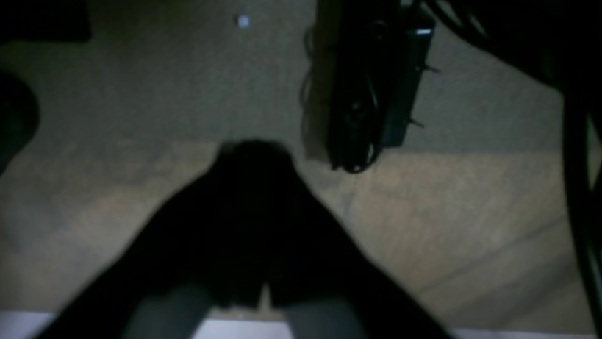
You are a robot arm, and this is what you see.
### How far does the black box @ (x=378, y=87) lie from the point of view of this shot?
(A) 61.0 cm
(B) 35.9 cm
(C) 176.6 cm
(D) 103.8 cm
(A) 61.0 cm

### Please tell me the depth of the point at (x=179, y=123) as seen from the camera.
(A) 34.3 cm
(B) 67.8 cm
(B) 67.8 cm

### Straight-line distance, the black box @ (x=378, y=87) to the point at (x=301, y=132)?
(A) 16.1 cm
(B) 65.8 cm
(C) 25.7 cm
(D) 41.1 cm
(A) 16.1 cm

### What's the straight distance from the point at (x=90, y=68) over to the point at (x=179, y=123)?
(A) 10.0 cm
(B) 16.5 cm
(B) 16.5 cm

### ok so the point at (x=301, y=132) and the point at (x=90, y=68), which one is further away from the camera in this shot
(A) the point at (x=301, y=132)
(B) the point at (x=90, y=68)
(A) the point at (x=301, y=132)

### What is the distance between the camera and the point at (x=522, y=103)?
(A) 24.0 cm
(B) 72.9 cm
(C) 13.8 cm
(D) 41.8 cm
(B) 72.9 cm

